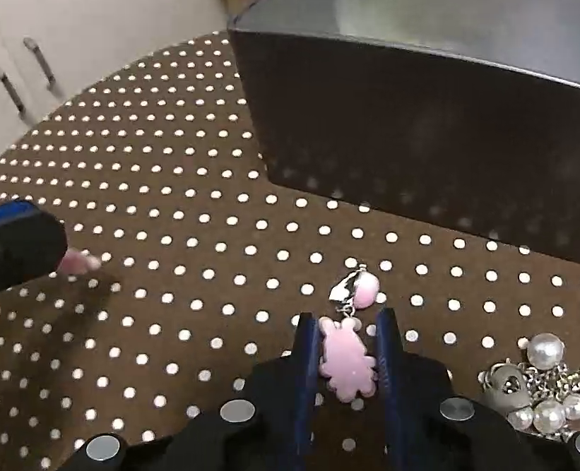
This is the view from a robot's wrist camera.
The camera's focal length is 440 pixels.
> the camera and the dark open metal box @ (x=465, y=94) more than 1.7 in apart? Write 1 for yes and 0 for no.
1
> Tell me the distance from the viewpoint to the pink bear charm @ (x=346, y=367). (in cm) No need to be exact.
12 cm
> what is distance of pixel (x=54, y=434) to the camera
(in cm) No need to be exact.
12 cm
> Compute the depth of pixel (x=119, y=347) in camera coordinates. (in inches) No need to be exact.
6 in
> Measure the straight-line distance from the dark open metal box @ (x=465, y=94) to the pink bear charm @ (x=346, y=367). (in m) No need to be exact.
0.08 m
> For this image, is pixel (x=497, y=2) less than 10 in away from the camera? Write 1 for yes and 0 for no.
1
